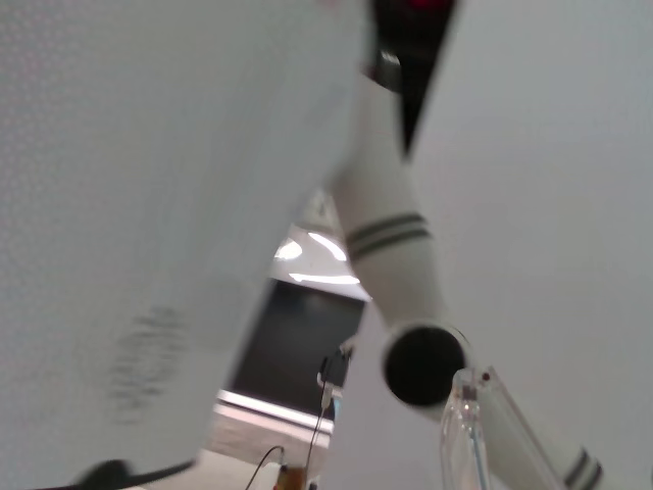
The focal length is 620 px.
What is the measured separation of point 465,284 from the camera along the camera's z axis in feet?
2.583

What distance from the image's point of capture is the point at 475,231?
801mm

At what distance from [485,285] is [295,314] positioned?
3.442 metres

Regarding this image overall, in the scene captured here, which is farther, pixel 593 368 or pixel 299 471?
pixel 299 471

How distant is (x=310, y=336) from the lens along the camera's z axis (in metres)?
4.103

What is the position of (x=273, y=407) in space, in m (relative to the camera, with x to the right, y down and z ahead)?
(-0.399, 1.077, 4.159)

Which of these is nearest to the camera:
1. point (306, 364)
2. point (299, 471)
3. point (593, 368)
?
point (593, 368)

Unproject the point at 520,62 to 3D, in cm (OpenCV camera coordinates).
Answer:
(25.5, -25.2, 84.9)

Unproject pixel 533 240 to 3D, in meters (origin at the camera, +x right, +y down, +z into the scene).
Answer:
(0.251, -0.009, 0.782)

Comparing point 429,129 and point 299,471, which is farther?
point 299,471

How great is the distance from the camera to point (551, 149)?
80.6cm

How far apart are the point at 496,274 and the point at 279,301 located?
3.504 m

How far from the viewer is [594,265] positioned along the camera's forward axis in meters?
0.757

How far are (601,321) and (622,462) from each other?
16.0 centimetres

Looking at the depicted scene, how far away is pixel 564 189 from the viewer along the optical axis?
0.789 meters

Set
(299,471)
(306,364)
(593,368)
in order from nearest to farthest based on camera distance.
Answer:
(593,368)
(299,471)
(306,364)

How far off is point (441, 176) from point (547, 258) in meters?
0.173

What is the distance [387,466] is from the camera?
76.3 cm

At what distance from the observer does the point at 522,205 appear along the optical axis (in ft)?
2.609

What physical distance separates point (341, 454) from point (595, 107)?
552mm

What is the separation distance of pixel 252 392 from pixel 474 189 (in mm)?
3664

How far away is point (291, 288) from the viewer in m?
4.207

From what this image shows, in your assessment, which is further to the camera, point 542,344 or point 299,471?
point 299,471
